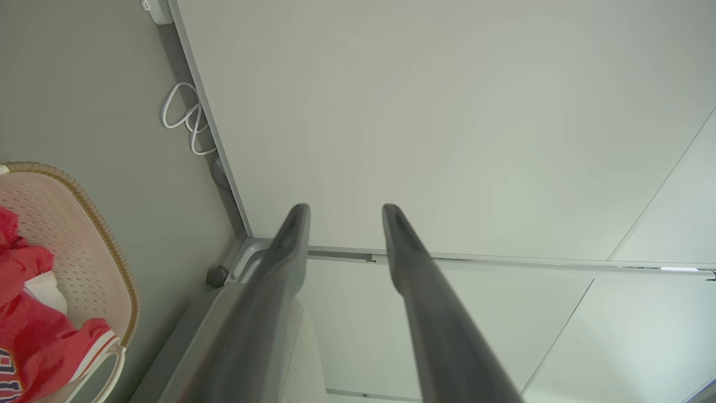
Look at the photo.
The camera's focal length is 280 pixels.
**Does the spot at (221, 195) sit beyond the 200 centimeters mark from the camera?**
no

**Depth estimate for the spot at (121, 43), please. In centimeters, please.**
51.7 centimeters

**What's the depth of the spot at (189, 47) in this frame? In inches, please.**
23.8 inches

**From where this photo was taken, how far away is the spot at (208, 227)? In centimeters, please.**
81.9 centimeters

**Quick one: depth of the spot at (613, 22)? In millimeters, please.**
502 millimeters

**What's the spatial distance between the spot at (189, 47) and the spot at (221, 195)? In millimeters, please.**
442 millimeters

